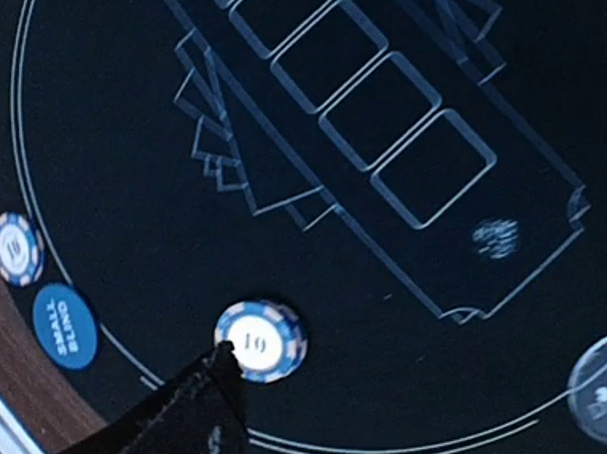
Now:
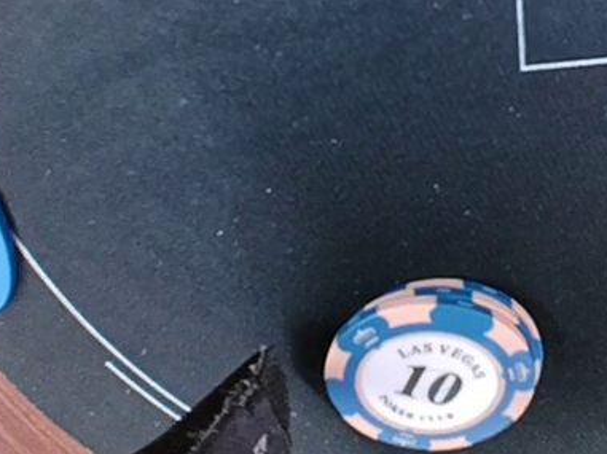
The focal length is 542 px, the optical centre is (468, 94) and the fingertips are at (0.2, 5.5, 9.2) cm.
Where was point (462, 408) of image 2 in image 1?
[270, 354]
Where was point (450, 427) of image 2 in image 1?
[270, 366]
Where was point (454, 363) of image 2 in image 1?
[260, 331]
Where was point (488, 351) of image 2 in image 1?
[269, 322]
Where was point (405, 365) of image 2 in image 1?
[242, 334]
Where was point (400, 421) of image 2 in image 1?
[250, 365]
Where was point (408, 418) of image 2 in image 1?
[252, 362]
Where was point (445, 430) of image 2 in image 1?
[268, 368]
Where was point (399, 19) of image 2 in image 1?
[212, 206]
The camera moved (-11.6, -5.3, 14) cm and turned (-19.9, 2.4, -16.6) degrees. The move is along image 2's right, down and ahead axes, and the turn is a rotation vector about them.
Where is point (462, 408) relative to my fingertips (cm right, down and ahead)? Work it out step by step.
In image 1: (270, 354)
Lens distortion: large, but it has little effect on this depth
With the camera's turn undone = (270, 354) rotated by (19.9, -2.4, 16.6) degrees = (224, 89)
Disparity in y = 89 - 408 = -319 px
Pixels from centre = 89 - 94 = -5 px
Depth = (focal length * move down - pixels from centre * move ahead) / disparity = (542 * (-5.3) - (-5) * 14) / (-319) = (-2872.6 - (-70)) / (-319) = -2802.6 / (-319) = 8.8 cm
Right of the camera ~ -0.1 cm
Down from the camera ~ 5.7 cm
From the fingertips = (right, down, depth) - fingertips = (-0.1, 5.7, 8.8) - (0.2, 5.5, 9.2) = (-0.3, 0.2, -0.4) cm
Would closing now pinch that exact spot? yes
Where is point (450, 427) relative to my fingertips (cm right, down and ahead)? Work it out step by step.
In image 1: (270, 366)
Lens distortion: large, but it has little effect on this depth
With the camera's turn undone = (270, 366) rotated by (19.9, -2.4, 16.6) degrees = (223, 99)
Disparity in y = 99 - 427 = -328 px
Pixels from centre = 99 - 94 = 5 px
Depth = (focal length * move down - pixels from centre * move ahead) / disparity = (542 * (-5.3) - 5 * 14) / (-328) = (-2872.6 - 70) / (-328) = -2942.6 / (-328) = 9.0 cm
Right of the camera ~ -0.3 cm
Down from the camera ~ 6.3 cm
From the fingertips = (right, down, depth) - fingertips = (-0.3, 6.3, 9.0) - (0.2, 5.5, 9.2) = (-0.5, 0.8, -0.2) cm
Would closing now pinch that exact spot? yes
